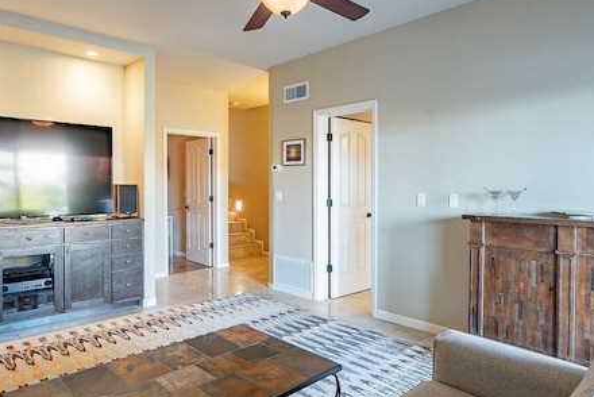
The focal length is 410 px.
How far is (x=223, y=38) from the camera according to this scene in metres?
4.19

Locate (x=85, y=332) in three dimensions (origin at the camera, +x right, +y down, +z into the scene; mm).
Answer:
(-1851, 1175, 3585)

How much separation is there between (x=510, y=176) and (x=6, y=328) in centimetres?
450

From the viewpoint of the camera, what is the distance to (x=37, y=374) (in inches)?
110

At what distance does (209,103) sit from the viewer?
644 cm

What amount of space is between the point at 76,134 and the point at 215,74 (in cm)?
205

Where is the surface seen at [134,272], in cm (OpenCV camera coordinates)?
(-173, 78, 435)

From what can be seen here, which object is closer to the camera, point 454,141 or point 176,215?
point 454,141

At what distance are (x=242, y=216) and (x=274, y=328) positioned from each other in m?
4.55

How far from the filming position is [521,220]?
107 inches

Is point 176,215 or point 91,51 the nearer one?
point 91,51

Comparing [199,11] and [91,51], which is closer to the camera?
[199,11]

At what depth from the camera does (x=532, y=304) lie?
273 centimetres

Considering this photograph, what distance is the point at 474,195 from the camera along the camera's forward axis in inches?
132

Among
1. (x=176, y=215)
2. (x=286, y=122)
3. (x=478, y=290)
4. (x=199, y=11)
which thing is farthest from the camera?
(x=176, y=215)

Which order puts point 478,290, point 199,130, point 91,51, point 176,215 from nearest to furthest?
point 478,290 < point 91,51 < point 199,130 < point 176,215

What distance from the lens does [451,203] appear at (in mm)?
3490

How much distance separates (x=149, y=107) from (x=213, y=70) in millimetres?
1264

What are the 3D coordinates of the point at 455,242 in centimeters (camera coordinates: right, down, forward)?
(136, 37, 347)

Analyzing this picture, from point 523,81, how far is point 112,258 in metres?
4.10

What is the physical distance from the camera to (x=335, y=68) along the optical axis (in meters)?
4.42

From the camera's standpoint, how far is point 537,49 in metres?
2.99

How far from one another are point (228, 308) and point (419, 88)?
9.56 ft
